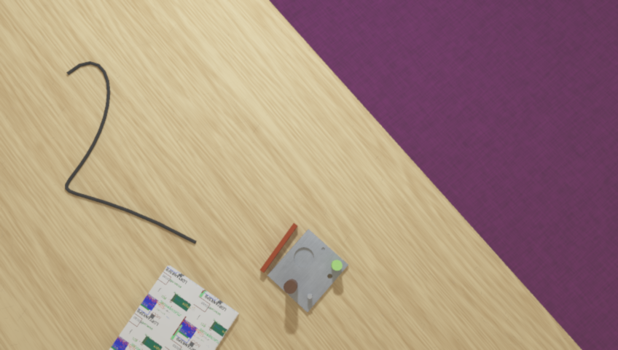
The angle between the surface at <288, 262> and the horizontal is 0 deg.
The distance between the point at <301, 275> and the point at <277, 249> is 64 mm.
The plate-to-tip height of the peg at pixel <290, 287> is 64 mm.
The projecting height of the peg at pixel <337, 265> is 38 mm.
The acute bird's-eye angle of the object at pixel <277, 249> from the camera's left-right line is 54 deg.
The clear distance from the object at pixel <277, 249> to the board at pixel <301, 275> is 8 mm.
